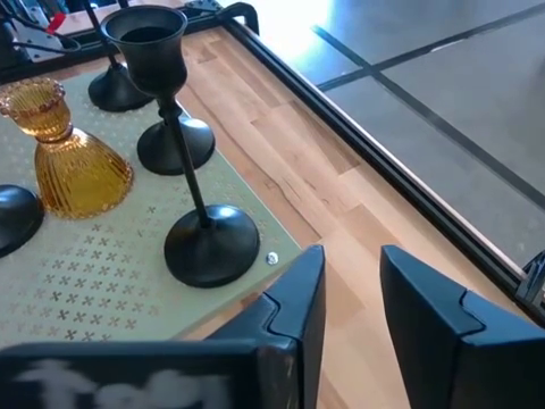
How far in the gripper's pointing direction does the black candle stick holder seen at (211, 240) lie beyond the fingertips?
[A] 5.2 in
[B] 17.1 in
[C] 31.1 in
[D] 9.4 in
[A] 5.2 in
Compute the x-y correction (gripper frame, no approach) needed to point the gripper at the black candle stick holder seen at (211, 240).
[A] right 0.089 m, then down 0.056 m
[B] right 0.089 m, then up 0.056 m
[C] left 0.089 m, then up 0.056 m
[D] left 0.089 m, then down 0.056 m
[D] left 0.089 m, then down 0.056 m
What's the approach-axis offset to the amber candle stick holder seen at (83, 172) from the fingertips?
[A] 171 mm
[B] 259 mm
[A] 171 mm
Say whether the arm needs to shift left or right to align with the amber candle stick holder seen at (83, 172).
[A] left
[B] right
[A] left
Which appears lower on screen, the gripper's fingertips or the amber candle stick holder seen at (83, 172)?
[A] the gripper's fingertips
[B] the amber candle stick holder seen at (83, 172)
[A] the gripper's fingertips
